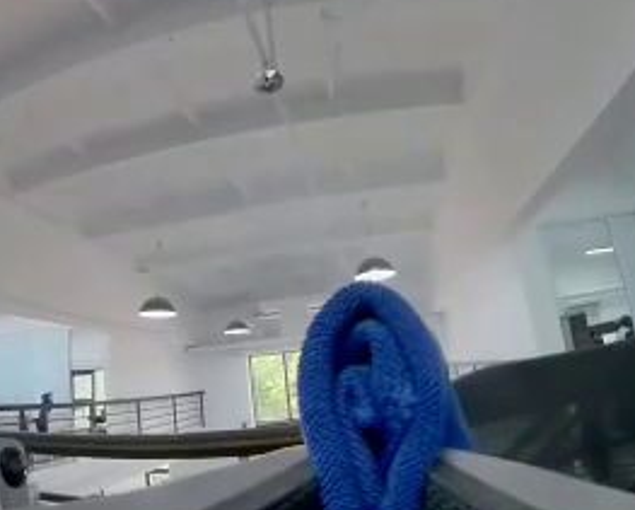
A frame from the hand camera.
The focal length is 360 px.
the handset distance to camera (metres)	No handset visible.
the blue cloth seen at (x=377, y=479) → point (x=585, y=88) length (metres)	2.21
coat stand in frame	No.
